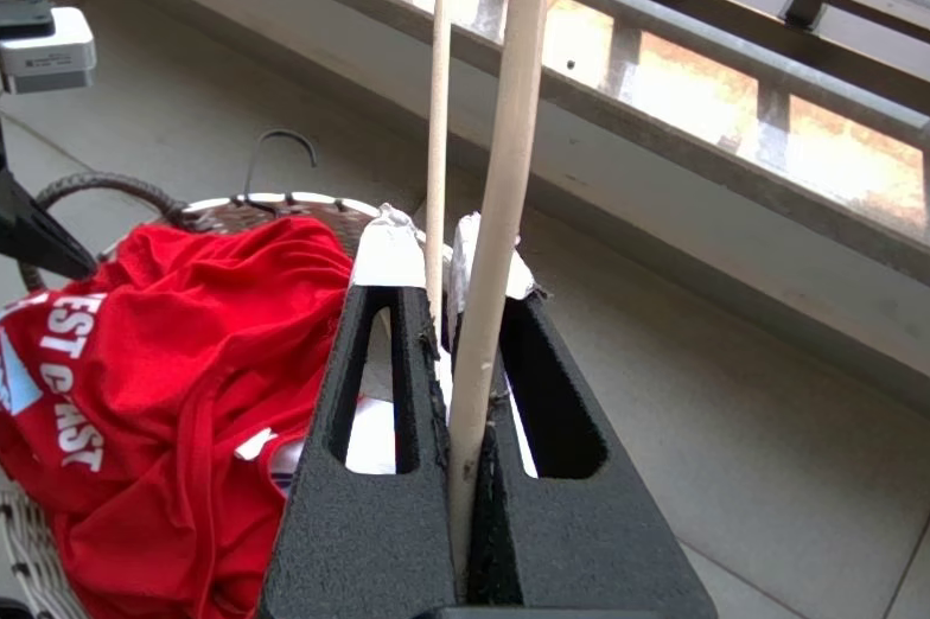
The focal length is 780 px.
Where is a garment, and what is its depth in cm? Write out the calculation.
Location: (147, 368)
Opposite edges: (75, 591), (180, 232)
Span in the image = √((180 − 75)² + (591 − 232)²) = 374 px
Real span ≈ 22.6 cm
Distance = focal length × real span ÷ span in the image = 780 × 22.6 ÷ 374 = 47.1 cm
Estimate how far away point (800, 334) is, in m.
0.755
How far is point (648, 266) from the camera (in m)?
0.830
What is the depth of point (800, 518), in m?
0.724
